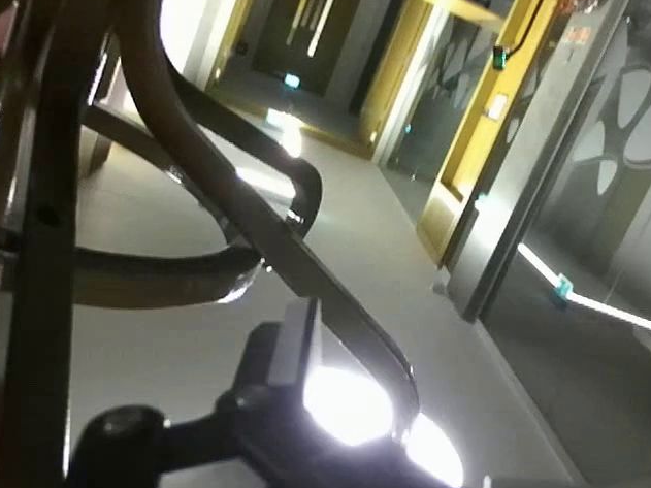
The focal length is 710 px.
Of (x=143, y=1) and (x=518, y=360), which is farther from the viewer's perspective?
(x=518, y=360)

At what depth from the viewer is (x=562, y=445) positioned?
131.47 inches

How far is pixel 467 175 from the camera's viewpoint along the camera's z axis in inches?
230.84

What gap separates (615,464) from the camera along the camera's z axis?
9.748 feet

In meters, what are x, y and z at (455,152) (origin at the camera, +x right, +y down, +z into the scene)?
(1.197, -0.840, 6.381)

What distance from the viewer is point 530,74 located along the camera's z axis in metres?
5.139

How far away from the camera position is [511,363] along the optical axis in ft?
13.383

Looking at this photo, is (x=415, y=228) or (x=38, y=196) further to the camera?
(x=415, y=228)

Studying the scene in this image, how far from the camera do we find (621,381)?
10.303 ft

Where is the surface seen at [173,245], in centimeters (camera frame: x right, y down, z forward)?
(-83.2, 0.5, 398.1)

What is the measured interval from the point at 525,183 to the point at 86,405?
122.26 inches

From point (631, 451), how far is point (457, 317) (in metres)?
1.889

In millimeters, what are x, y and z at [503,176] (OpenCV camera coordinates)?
(1259, -471, 4880)

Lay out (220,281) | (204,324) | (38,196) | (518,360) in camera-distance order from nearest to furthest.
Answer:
(38,196) < (220,281) < (204,324) < (518,360)

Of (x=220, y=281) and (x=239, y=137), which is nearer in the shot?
(x=220, y=281)

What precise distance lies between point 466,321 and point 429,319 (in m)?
0.384

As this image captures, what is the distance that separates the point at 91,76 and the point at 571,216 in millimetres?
4000

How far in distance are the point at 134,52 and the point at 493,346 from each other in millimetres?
4238

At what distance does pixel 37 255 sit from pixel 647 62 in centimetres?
416.5

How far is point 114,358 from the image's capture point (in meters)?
2.726

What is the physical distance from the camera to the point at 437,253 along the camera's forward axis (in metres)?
5.809

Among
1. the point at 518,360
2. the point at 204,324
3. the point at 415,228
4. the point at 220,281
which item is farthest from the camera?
the point at 415,228

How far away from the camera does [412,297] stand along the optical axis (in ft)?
15.607
